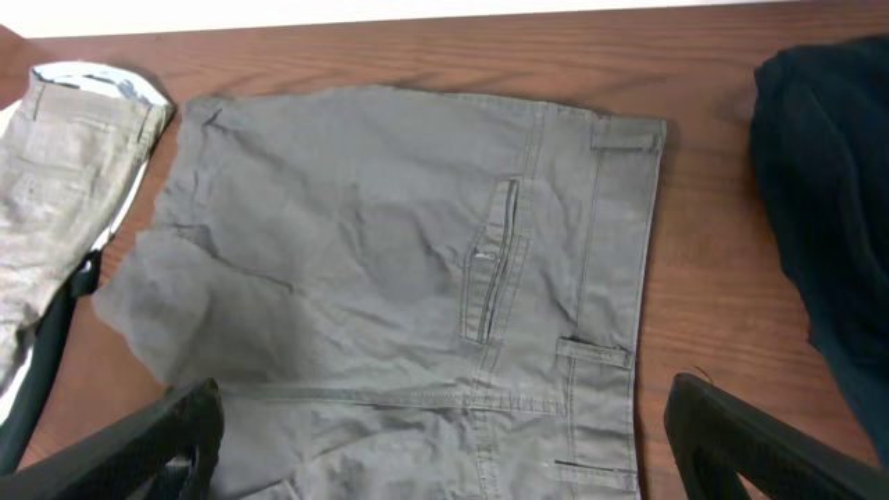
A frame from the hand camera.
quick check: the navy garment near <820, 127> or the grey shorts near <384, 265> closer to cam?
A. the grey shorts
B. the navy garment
B.
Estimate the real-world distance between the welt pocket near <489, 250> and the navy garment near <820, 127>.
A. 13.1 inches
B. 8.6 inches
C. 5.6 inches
B.
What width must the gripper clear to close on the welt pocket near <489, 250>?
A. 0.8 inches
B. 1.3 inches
B.
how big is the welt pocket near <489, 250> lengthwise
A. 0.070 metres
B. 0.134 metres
B.
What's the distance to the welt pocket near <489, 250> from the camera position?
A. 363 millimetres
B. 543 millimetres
A.
